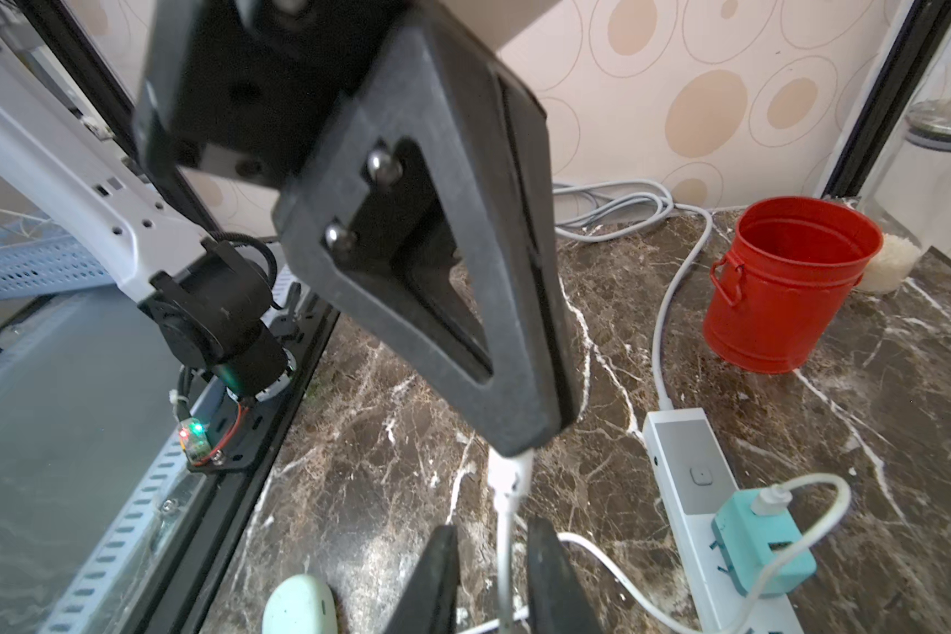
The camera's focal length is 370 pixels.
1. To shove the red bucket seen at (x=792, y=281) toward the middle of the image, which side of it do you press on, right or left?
right
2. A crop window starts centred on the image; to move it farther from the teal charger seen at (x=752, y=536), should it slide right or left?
left
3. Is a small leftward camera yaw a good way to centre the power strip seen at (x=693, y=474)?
no
